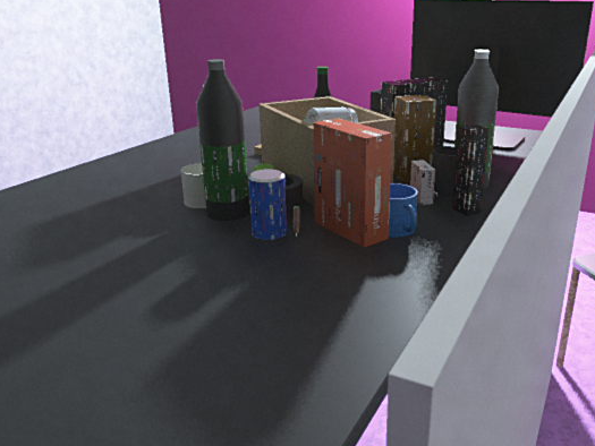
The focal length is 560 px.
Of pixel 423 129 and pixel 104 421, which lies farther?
pixel 423 129

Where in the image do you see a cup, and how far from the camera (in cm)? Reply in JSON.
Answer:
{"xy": [444, 169], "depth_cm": 122.6}

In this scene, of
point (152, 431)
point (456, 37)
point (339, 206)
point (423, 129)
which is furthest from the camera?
point (456, 37)

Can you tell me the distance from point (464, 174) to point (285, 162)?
0.42 meters

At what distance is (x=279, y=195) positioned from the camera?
1.03m

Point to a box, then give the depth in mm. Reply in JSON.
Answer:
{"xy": [413, 133], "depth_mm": 1303}

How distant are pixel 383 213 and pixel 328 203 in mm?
116

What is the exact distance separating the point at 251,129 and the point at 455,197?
2.897ft

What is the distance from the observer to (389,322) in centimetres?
80.1

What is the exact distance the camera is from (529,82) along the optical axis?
5.077ft

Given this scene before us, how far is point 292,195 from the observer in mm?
1197

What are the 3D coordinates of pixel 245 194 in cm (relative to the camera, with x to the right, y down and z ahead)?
(-10.5, -6.0, 116.3)

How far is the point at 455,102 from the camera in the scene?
5.554 ft

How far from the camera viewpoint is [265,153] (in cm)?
142.0

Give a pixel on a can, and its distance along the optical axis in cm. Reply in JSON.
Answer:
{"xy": [268, 204], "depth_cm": 103.2}

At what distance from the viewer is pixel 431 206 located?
3.934ft

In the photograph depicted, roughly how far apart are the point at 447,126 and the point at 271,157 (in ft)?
2.46

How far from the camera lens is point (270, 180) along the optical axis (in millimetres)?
1017

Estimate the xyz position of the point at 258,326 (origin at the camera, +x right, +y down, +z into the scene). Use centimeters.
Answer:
(-5.3, 14.5, 80.6)

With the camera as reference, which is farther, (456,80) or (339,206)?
(456,80)
